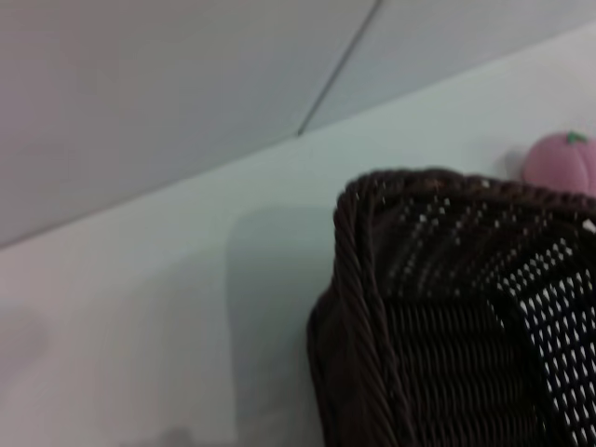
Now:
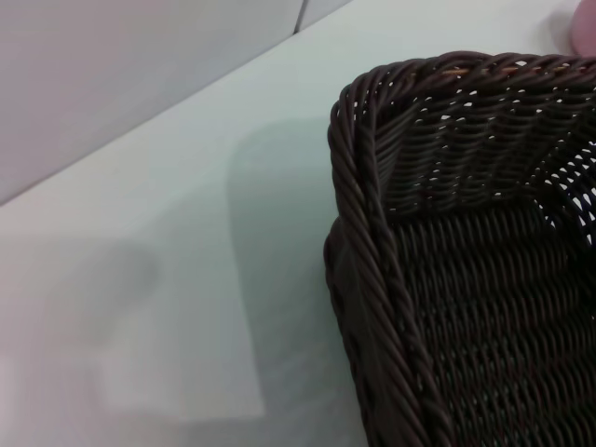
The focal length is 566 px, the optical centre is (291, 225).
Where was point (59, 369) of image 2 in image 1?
[61, 395]
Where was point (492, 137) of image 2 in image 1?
[457, 240]
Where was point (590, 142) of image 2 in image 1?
[536, 255]
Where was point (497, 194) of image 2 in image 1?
[457, 292]
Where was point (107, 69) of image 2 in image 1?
[154, 139]
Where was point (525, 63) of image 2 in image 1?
[489, 185]
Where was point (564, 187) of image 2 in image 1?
[513, 293]
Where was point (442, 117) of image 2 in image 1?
[421, 218]
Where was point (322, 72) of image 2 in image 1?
[317, 171]
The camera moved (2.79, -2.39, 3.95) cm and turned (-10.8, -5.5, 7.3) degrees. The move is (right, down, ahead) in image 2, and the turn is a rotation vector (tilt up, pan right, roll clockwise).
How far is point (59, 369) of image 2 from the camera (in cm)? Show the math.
Same point in image 1: (61, 395)
Lens distortion: small
Without the rotation = (61, 395) rotated by (10.8, 5.5, -7.3) degrees = (145, 303)
Shift in x = 145 − 59 = 86 px
Pixels from centre = 145 − 291 = -146 px
Depth = (focal length × move right − pixels from centre × move ahead) ÷ shift = (566 × 2.79 − (-146) × 3.95) ÷ 86 = (1579.14 − (-576.7)) ÷ 86 = 2155.84 ÷ 86 = 25.1 cm
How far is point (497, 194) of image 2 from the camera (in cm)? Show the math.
Same point in image 1: (457, 292)
Lens distortion: small
Without the rotation = (457, 292) rotated by (10.8, 5.5, -7.3) degrees = (518, 160)
Shift in y = 160 − 194 = -34 px
Pixels from centre = 160 − 225 = -65 px
Depth = (focal length × move down − pixels from centre × move ahead) ÷ shift = (566 × (-2.39) − (-65) × 3.95) ÷ (-34) = (-1352.74 − (-256.75)) ÷ (-34) = -1095.99 ÷ (-34) = 32.2 cm
